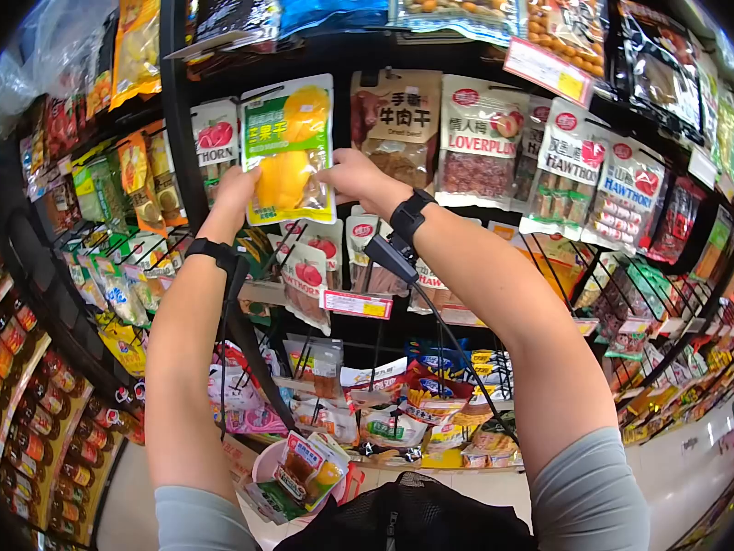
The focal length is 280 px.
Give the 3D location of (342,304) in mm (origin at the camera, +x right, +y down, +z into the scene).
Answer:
(-35, 41, 401)

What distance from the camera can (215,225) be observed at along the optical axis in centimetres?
33.0

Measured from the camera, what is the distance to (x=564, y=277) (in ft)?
2.431

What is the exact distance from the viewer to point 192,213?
359 millimetres

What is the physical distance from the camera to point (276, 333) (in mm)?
991

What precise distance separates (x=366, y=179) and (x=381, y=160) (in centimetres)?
19.1

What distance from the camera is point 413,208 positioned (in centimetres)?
29.5

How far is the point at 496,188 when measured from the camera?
1.519ft

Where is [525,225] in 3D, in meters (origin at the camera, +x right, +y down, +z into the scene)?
(0.272, -0.086, 0.426)

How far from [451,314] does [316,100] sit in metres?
0.390

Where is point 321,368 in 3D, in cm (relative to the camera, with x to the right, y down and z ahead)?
(-12.8, 26.2, 76.2)

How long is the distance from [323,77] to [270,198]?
227mm

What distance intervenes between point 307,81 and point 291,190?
189mm

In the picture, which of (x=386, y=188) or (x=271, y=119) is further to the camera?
(x=271, y=119)

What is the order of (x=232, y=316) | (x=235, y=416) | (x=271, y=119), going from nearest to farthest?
(x=271, y=119) → (x=232, y=316) → (x=235, y=416)

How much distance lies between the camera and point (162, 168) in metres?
0.459

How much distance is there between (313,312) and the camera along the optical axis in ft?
2.178

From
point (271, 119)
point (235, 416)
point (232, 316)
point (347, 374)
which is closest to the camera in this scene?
point (271, 119)

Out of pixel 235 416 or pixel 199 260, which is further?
pixel 235 416

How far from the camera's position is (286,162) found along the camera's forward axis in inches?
16.91

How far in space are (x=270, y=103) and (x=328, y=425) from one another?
1.029 m

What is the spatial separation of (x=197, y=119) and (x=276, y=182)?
228mm
